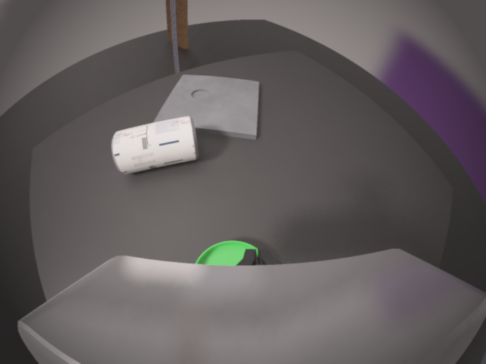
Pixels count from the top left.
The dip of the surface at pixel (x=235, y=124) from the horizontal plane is 0 degrees.
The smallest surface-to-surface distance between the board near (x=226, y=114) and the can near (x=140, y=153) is 1.8 cm.
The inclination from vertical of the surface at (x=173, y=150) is 23 degrees.
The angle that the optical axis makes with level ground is 58 degrees.
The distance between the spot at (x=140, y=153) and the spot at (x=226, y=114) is 17.8 cm.
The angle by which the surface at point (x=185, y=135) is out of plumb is 55 degrees.
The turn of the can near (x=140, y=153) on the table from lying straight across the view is 17 degrees.
